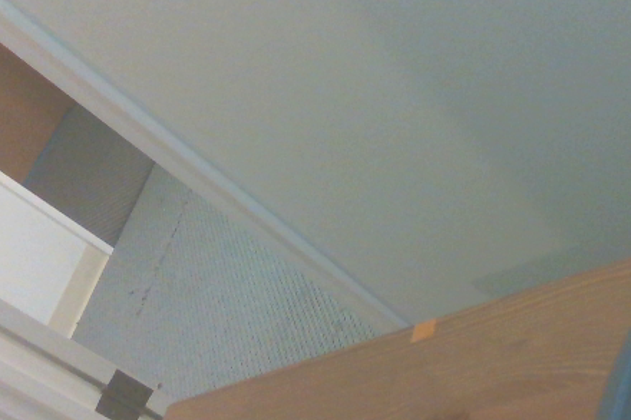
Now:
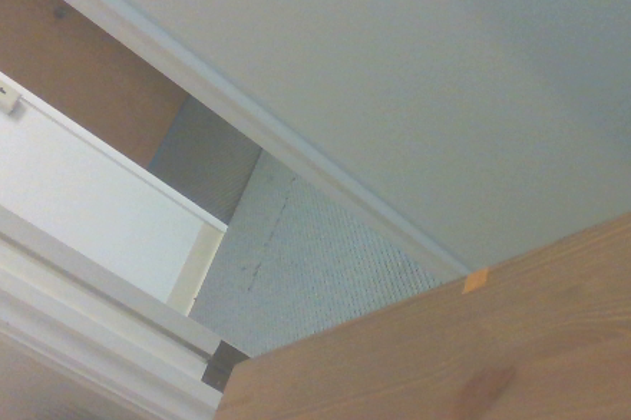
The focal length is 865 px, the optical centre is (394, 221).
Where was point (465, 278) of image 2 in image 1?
[413, 328]
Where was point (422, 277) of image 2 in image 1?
[321, 305]
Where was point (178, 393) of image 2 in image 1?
out of view
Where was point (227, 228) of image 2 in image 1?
[113, 251]
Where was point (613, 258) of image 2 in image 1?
[555, 315]
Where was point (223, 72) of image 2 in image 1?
[156, 112]
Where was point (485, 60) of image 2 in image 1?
[416, 115]
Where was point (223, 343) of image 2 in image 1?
[118, 372]
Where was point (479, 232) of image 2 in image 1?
[398, 271]
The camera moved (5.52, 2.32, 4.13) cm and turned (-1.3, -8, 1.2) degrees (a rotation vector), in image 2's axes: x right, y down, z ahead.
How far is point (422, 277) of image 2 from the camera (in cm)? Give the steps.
In image 1: (321, 305)
Lens distortion: small
Corrected for the turn = (321, 305) rotated by (1.3, 8, -1.2) degrees = (444, 285)
Parallax in x = 444 - 422 = 22 px
Pixels from centre = 444 - 394 = 50 px
Depth = (focal length * move right - pixels from centre * move ahead) / parallax = (865 * 5.52 - 50 * 4.13) / 22 = (4774.8 - 206.5) / 22 = 4568.3 / 22 = 207.7 cm
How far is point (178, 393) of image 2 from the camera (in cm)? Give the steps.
In image 1: out of view, so can't triangulate
Estimated depth: about 176.8 cm
